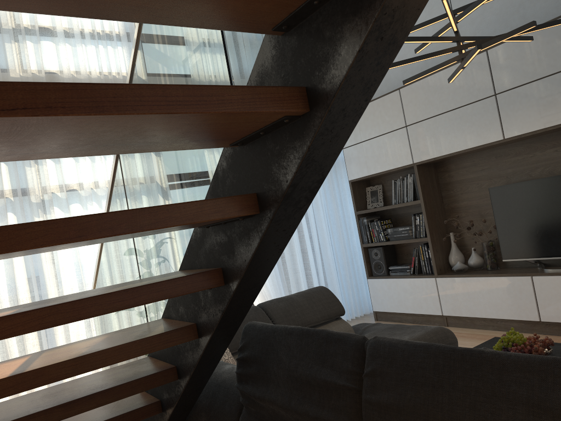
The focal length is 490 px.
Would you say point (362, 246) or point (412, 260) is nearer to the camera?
point (412, 260)

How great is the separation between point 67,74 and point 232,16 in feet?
13.7

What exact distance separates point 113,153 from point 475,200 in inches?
175

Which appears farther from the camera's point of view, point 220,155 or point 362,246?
point 362,246

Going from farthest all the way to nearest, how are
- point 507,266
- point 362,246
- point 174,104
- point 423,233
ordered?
point 362,246, point 423,233, point 507,266, point 174,104

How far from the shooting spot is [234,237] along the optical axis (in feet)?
4.22

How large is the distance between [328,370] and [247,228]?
17.5 inches

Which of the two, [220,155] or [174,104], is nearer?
[174,104]

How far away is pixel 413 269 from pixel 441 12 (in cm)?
267

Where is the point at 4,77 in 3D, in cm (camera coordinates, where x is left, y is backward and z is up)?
(243, -428, 117)

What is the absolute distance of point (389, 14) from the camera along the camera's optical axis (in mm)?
804

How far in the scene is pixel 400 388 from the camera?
109 centimetres

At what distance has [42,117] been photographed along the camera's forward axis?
70cm

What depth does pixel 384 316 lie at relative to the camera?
5.64 meters

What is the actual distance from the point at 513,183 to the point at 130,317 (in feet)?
12.0

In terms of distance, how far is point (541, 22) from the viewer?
13.5 feet

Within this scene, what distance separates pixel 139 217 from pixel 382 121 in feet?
15.0

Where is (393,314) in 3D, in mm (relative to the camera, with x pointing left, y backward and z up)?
(-1280, -5525, -1181)

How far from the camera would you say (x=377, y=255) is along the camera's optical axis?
18.5ft

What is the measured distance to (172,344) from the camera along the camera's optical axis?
1.52m

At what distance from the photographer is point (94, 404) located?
161 cm

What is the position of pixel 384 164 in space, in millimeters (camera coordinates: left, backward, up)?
(-1133, -5302, 499)

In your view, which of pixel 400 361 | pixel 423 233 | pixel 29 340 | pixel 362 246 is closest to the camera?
pixel 400 361
